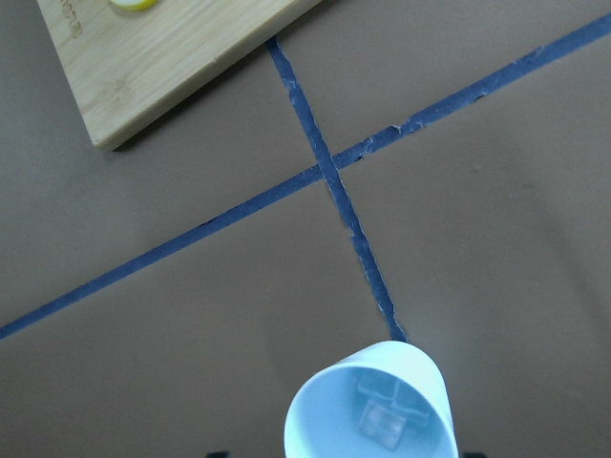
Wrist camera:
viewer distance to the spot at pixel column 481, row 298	0.253m
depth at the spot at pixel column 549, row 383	0.241m
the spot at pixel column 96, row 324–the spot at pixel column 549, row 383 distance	0.320m
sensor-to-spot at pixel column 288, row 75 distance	0.294m
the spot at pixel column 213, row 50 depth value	0.296m
